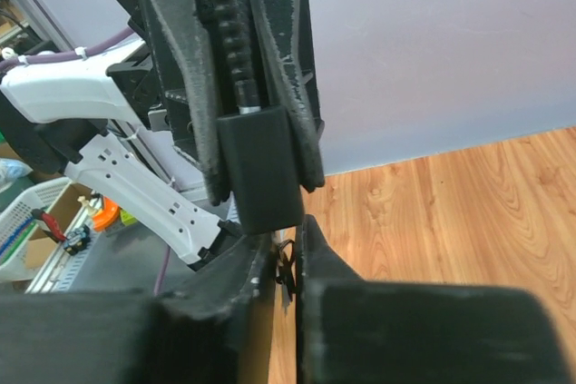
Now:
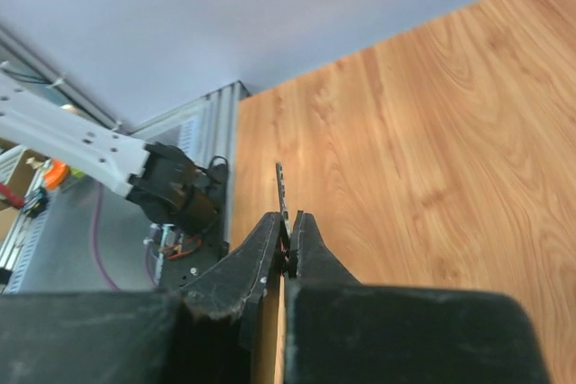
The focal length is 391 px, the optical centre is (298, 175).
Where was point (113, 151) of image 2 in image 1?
[191, 223]
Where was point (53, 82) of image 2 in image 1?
[129, 136]
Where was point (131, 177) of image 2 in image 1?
[201, 250]
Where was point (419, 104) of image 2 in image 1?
[469, 224]
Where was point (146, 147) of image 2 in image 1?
[219, 223]
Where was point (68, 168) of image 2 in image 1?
[118, 213]
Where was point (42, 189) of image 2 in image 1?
[85, 228]
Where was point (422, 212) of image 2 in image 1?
hidden
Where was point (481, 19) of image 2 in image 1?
[531, 154]
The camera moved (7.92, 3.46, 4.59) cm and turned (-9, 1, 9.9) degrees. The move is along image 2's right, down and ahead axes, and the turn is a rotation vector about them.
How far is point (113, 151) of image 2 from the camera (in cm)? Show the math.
Same point in image 1: (191, 223)
Lens distortion: small
Corrected for the turn = (191, 223) rotated by (9, -1, -9.9) degrees = (189, 180)
Shift in x = 189 - 113 = 76 px
Pixels from centre = 189 - 298 = -109 px
Depth = (focal length · move right - pixels from centre · move ahead) / shift = (391 · 7.92 - (-109) · 4.59) / 76 = (3096.72 - (-500.31)) / 76 = 3597.03 / 76 = 47.3 cm
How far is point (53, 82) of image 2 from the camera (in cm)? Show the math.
Same point in image 1: (129, 136)
Lens distortion: small
Corrected for the turn = (129, 136) rotated by (9, -1, -9.9) degrees = (107, 104)
Shift in x = 107 - 53 = 54 px
Pixels from centre = 107 - 298 = -191 px
Depth = (focal length · move right - pixels from centre · move ahead) / shift = (391 · 7.92 - (-191) · 4.59) / 54 = (3096.72 - (-876.69)) / 54 = 3973.41 / 54 = 73.6 cm
